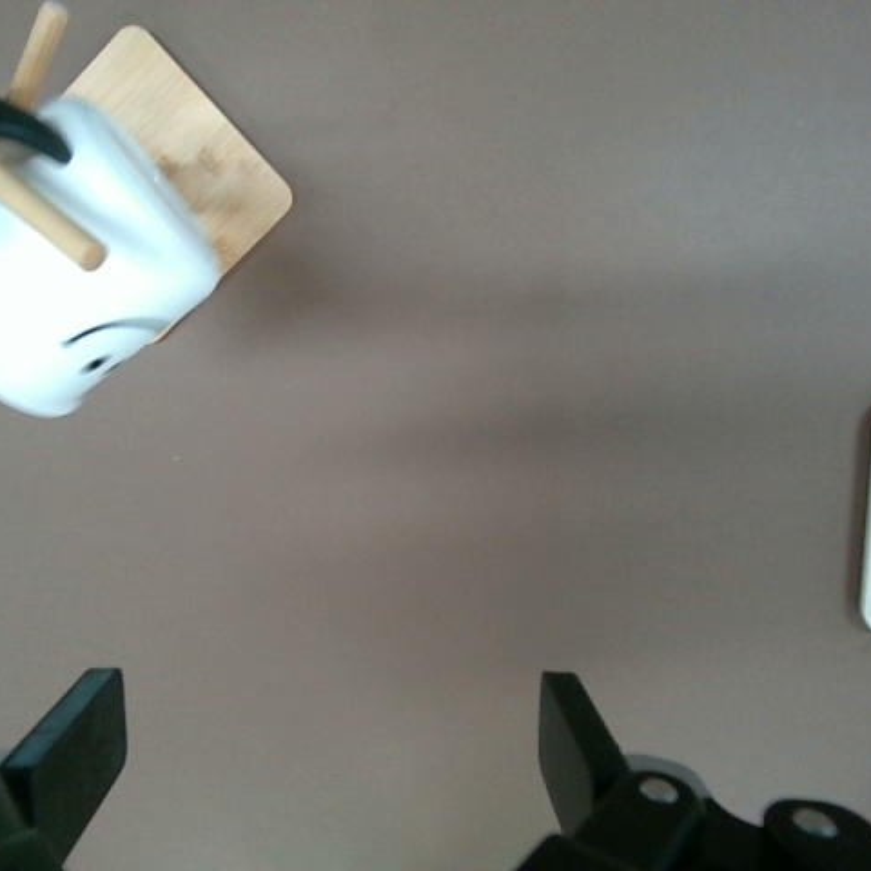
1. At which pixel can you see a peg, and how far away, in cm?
(28, 200), 20.4 cm
